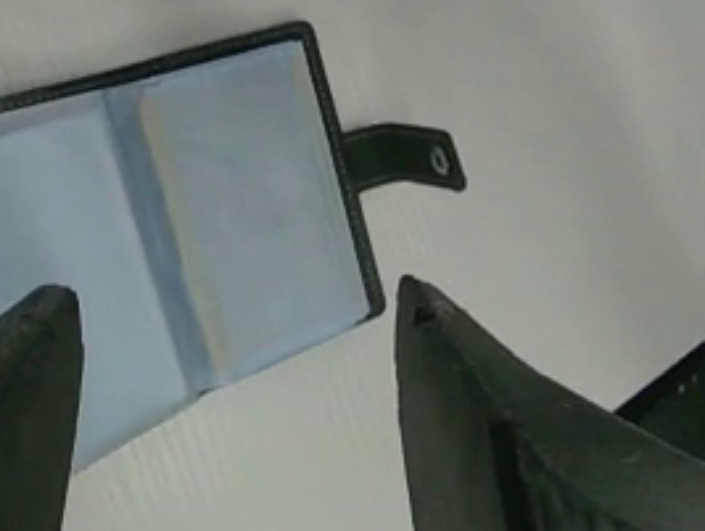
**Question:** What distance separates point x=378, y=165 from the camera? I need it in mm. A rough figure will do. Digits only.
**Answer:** 356

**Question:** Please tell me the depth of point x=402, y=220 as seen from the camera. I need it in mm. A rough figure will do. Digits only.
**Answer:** 370

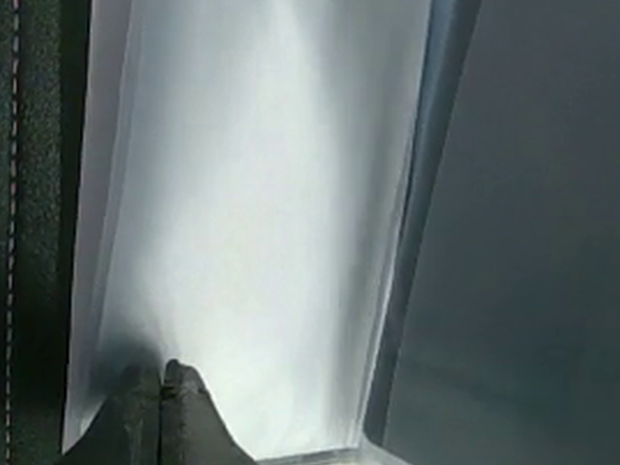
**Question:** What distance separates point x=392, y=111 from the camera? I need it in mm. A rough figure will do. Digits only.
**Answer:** 160

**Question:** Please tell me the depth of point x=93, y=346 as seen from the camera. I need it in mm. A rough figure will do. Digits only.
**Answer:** 140

